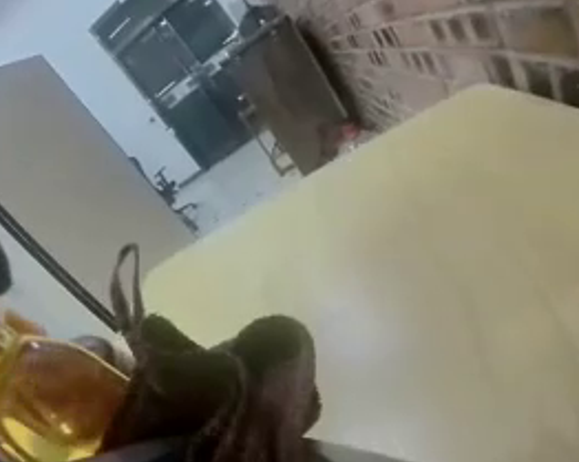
The distance between the lens and the point at (219, 27) is 15 feet.
Going straight from the crumpled dark brown cloth at pixel (241, 383) to the point at (206, 5) covers 19 feet.
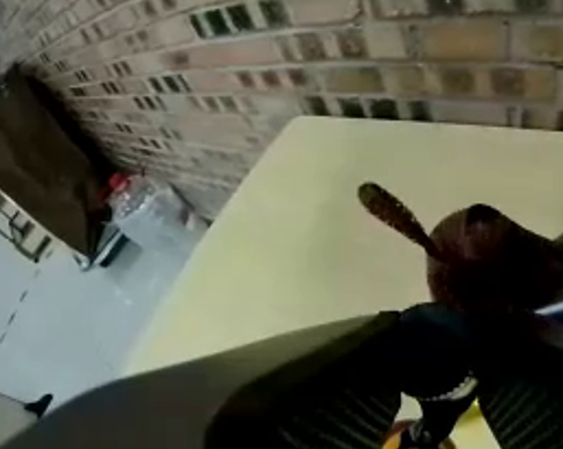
The distance between the lens and the point at (303, 77) is 2 feet.
